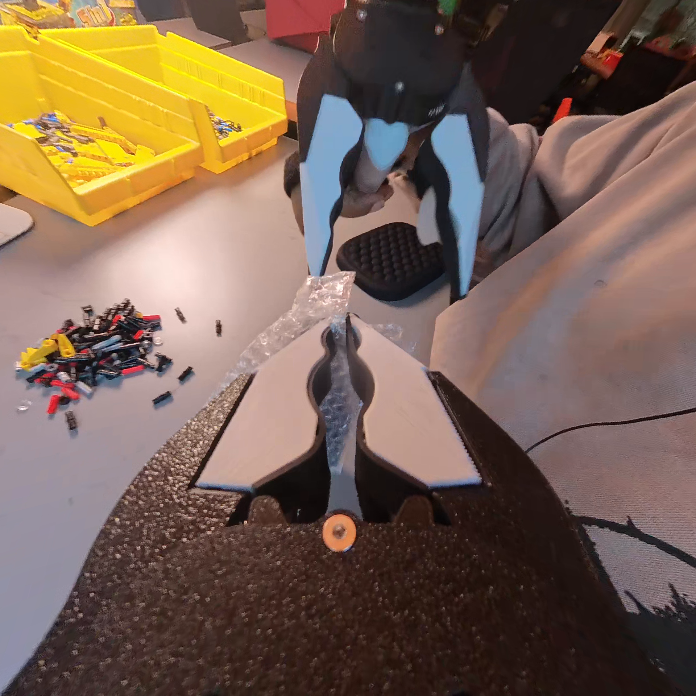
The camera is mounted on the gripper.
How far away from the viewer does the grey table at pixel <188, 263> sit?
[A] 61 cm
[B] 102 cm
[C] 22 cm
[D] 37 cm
D
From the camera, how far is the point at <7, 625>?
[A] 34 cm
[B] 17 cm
B
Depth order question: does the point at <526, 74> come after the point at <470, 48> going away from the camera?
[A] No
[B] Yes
A
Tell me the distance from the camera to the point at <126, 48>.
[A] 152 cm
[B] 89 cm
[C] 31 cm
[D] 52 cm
D
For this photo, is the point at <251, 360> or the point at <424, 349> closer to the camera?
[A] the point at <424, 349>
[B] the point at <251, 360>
B
